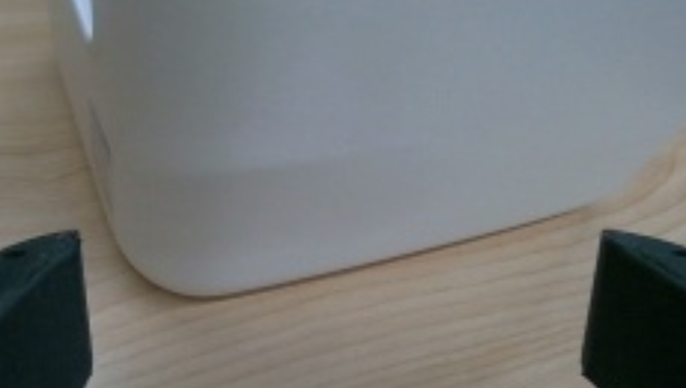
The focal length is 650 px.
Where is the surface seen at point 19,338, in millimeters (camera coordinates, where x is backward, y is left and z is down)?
(-72, 38, 17)

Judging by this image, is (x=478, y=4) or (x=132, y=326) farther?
(x=132, y=326)

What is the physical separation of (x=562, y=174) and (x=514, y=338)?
0.224 ft

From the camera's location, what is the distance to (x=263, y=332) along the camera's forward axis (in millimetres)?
235

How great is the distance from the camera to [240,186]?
182 millimetres

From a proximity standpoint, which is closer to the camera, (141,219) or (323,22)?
(323,22)

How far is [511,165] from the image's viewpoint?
0.237 m

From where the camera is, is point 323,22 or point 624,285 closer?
point 624,285

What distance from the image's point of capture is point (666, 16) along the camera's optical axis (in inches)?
7.75

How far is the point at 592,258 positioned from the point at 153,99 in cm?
23.0

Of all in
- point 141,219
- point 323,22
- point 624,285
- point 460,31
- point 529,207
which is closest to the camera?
point 624,285

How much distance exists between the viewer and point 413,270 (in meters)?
0.275

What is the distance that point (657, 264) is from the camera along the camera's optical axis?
0.088m

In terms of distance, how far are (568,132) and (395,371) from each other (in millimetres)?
105

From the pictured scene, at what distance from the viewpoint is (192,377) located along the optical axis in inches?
8.48

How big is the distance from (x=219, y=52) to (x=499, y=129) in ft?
0.338

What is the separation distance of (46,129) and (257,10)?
0.559ft

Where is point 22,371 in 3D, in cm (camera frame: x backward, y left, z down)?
(-7.2, 3.8, 2.1)

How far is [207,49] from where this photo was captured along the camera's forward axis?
140mm

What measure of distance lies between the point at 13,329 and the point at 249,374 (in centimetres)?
16.0

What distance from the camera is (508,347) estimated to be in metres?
0.264

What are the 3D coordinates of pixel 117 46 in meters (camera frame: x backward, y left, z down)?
(-0.152, 0.054, -0.036)

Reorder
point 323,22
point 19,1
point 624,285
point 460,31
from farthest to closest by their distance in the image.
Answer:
point 19,1
point 460,31
point 323,22
point 624,285
